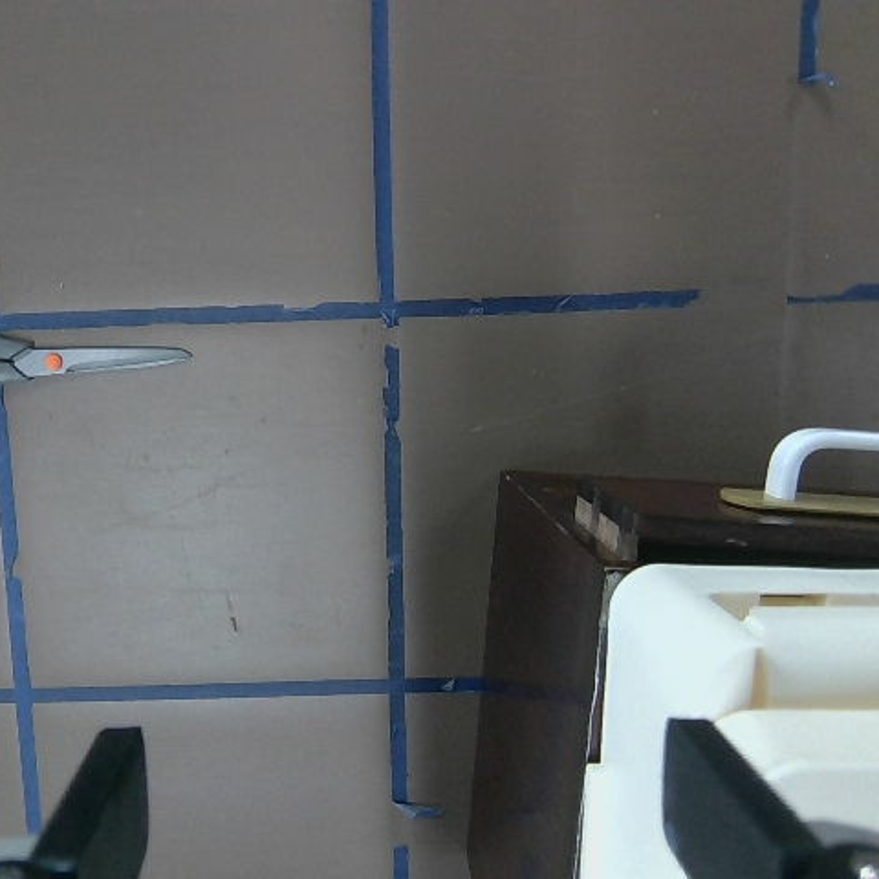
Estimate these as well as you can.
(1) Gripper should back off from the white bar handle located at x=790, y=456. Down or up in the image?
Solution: Down.
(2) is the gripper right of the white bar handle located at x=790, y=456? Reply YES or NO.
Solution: NO.
